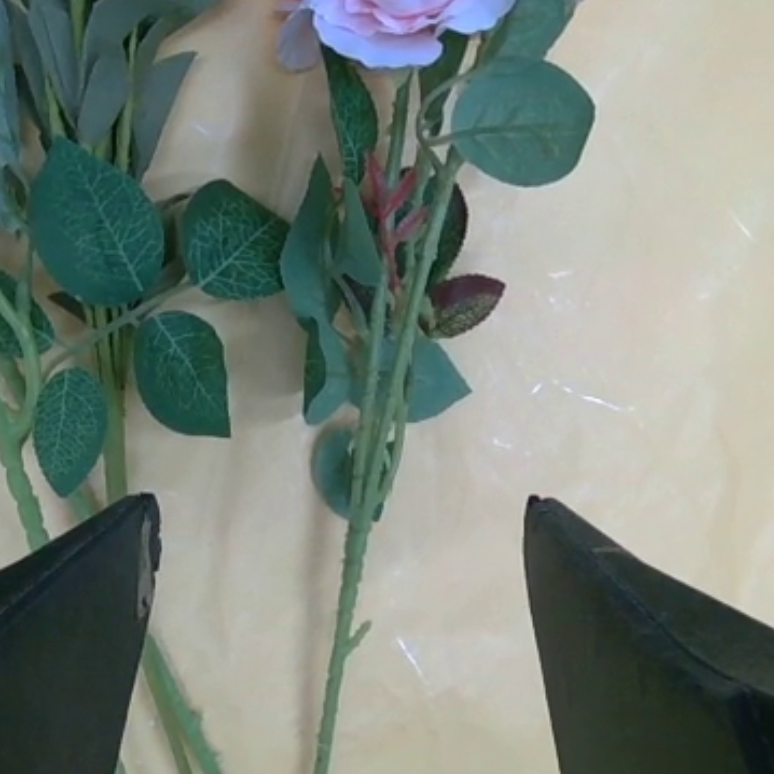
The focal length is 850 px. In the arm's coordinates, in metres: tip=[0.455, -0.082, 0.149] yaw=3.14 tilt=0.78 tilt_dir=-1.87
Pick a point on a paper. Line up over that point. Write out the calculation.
Paper: at (673, 367)
Where the gripper would land: (244, 414)
Offset right in the image ≈ 0.159 m
Offset up in the image ≈ 0.010 m
Image right, in the arm's axes = (cos(yaw), sin(yaw)) = (cos(3.14), sin(3.14)) = (-1.000, 0.002)
Image up, in the arm's axes = (-sin(yaw), cos(yaw)) = (-0.002, -1.000)
Move = offset right × image right + offset up × image up = 0.159 × (-1.000, 0.002) + 0.010 × (-0.002, -1.000) = (-0.159, -0.010) m
Target = tip + move = (0.455, -0.082) + (-0.159, -0.010) = (0.296, -0.092) m
Length of the move = √((-0.159)² + (-0.010)²) = 0.159 m
Already lined up (within 0.02 m)? 0.159 ≥ 0.02, so no
